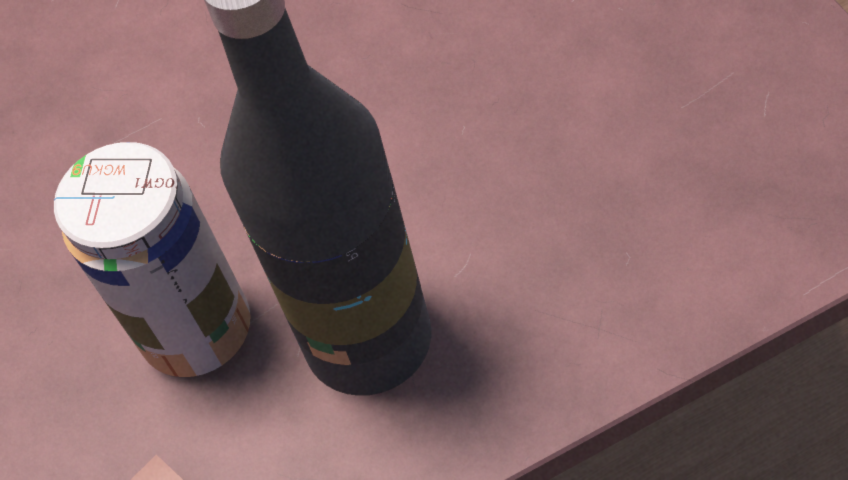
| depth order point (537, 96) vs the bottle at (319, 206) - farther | Point (537, 96) |
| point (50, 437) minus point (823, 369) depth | -24.2 inches |
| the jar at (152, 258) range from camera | 25.6 inches |
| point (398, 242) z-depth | 25.5 inches |
